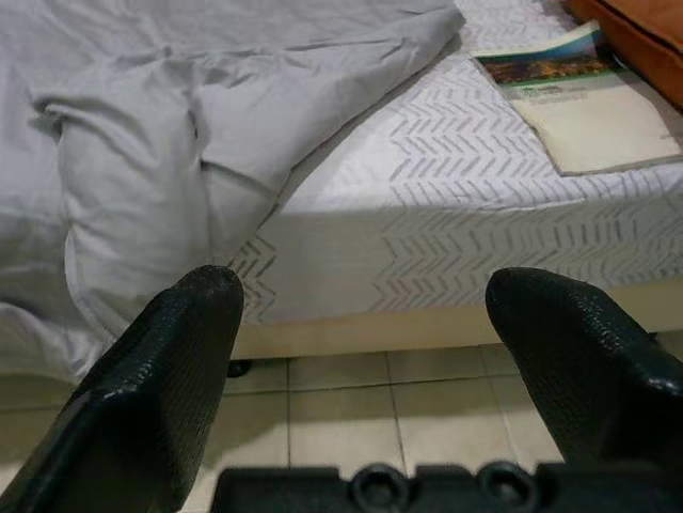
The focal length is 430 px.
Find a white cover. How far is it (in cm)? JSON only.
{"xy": [438, 192], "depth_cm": 47.2}
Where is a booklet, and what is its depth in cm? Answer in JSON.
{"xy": [599, 118], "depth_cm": 53.5}
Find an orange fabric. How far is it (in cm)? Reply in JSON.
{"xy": [644, 29], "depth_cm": 54.0}
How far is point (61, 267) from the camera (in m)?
0.455
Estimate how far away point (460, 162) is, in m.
0.490
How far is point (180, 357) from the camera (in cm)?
6.7
